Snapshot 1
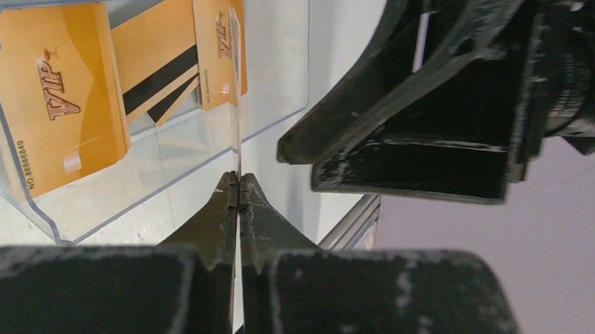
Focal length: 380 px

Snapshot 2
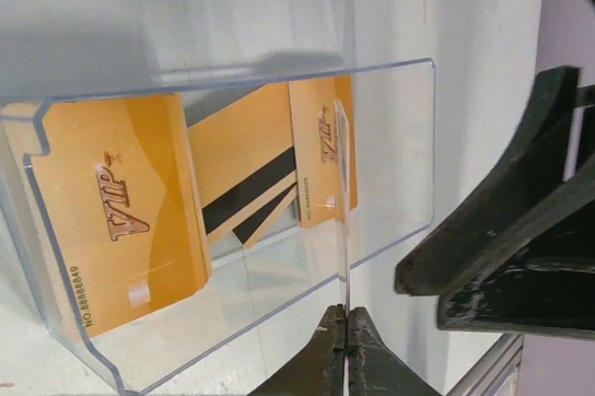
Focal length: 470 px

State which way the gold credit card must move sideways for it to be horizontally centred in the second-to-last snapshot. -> Right
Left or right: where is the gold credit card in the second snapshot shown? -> Left
